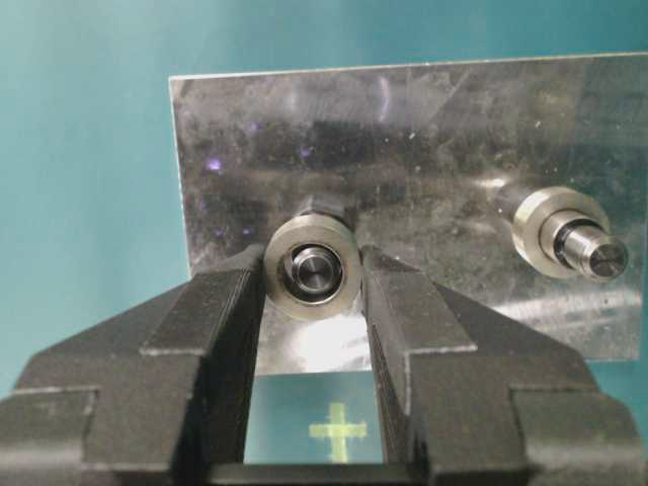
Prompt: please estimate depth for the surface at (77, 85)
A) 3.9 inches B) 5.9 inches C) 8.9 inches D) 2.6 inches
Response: C

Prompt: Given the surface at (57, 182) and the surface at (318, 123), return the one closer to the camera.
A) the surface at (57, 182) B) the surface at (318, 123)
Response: B

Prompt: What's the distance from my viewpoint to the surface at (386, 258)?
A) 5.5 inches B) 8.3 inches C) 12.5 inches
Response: A

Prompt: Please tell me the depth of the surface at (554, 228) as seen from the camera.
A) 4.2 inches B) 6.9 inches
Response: B

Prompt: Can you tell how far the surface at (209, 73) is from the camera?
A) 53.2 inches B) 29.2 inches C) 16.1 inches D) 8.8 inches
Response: D

